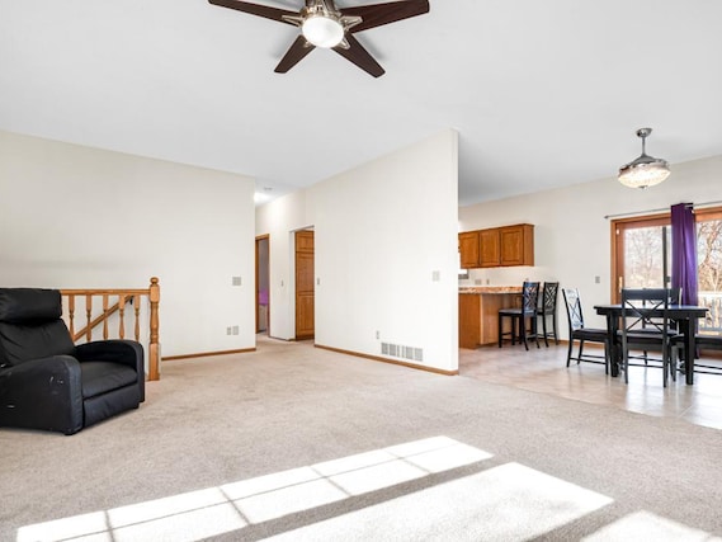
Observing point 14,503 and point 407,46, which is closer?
point 14,503

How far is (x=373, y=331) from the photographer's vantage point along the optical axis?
5.65 metres

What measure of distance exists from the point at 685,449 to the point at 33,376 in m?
4.21

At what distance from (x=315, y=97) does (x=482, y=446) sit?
10.7ft

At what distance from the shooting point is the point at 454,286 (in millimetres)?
4543

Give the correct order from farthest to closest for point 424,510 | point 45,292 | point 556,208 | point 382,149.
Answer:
point 556,208 > point 382,149 > point 45,292 > point 424,510

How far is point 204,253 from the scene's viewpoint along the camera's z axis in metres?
6.13

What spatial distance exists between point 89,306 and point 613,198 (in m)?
7.24

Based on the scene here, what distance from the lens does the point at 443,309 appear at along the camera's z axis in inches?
180

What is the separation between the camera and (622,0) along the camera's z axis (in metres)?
2.47

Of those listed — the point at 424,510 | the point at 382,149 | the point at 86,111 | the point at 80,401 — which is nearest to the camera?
the point at 424,510

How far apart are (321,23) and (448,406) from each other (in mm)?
2886

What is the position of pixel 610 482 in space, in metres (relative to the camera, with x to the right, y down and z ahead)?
(1.24, 1.05, 1.97)

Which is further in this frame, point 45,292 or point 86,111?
point 86,111

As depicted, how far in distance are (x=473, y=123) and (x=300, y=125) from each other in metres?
1.93

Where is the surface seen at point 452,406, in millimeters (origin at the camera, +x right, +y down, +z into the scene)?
(753, 1115, 3322)

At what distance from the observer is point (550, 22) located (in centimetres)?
270

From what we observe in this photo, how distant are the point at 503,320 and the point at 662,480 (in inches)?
201

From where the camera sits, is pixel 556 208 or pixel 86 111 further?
pixel 556 208

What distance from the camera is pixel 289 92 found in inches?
149

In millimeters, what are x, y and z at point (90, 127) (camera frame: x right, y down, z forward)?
(-2999, -1595, 4663)

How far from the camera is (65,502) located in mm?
1927

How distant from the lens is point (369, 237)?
5.75 metres
